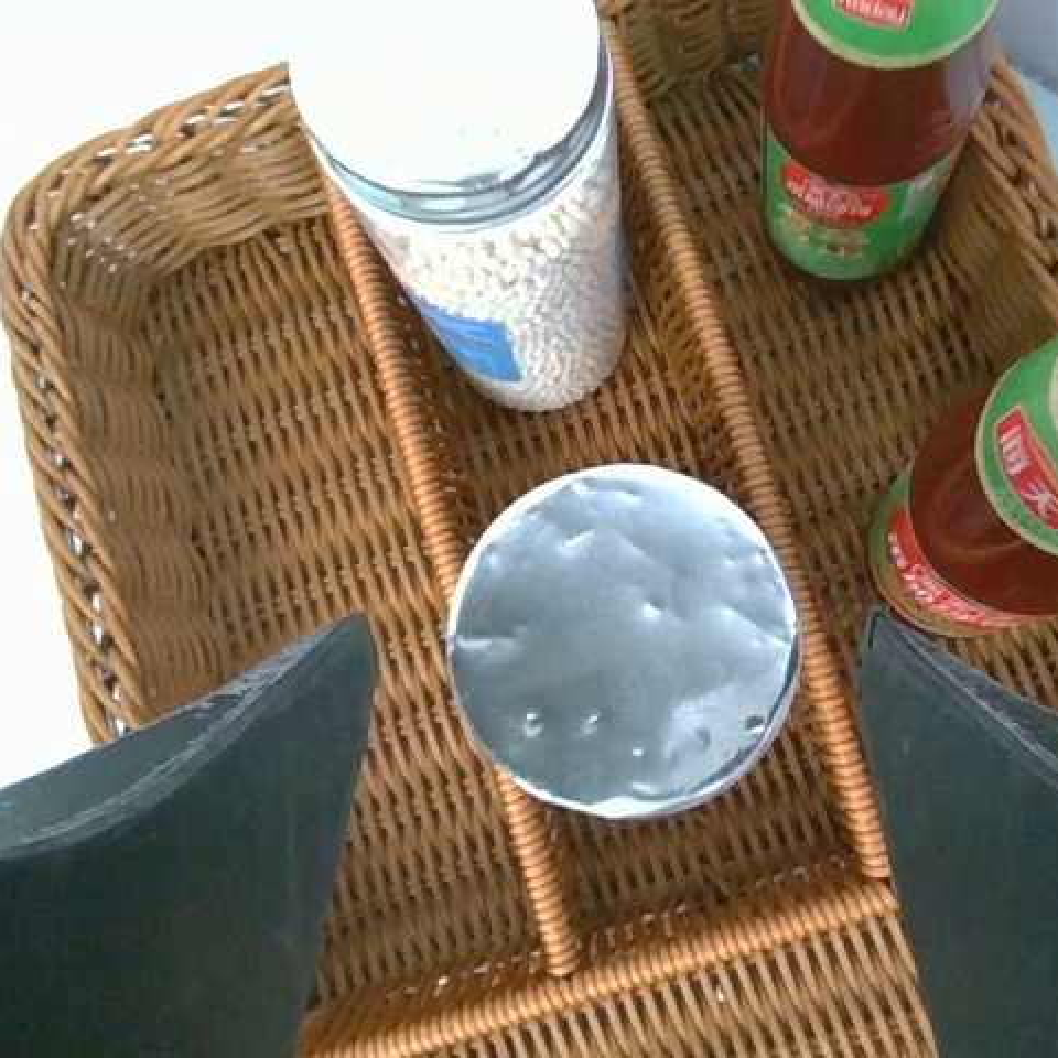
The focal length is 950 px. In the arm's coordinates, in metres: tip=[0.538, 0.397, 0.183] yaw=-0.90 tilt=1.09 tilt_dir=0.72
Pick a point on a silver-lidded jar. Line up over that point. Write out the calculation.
Silver-lidded jar: pixel (624, 640)
Spot straight below the gripper: (613, 638)
Error right in the picture ≈ 0.001 m
Error up in the picture ≈ 0.000 m
Picture right, in the arm's axes = (cos(yaw), sin(yaw)) = (cos(-0.90), sin(-0.90)) = (0.622, -0.783)
Picture up, in the arm's axes = (-sin(yaw), cos(yaw)) = (0.783, 0.622)
Move = error right × picture right + error up × picture up = 0.001 × (0.622, -0.783) + 0.000 × (0.783, 0.622) = (0.001, -0.001) m
Target = tip + move = (0.538, 0.397) + (0.001, -0.001) = (0.539, 0.396) m
Distance to move = √(0.001² + (-0.001)²) = 0.001 m
Already lined up (within 0.02 m)? 0.001 < 0.02, so yes
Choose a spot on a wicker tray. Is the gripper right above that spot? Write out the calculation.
Wicker tray: pixel (281, 468)
Spot straight below the gripper: (613, 638)
Error right in the picture ≈ -0.124 m
Error up in the picture ≈ 0.068 m
Picture right, in the arm's axes = (cos(yaw), sin(yaw)) = (cos(-0.90), sin(-0.90)) = (0.622, -0.783)
Picture up, in the arm's axes = (-sin(yaw), cos(yaw)) = (0.783, 0.622)
Move = error right × picture right + error up × picture up = -0.124 × (0.622, -0.783) + 0.068 × (0.783, 0.622) = (-0.024, 0.139) m
Target = tip + move = (0.538, 0.397) + (-0.024, 0.139) = (0.514, 0.536) m
Distance to move = √((-0.024)² + 0.139²) = 0.141 m
Lined up (within 0.02 m)? 0.141 ≥ 0.02, so no
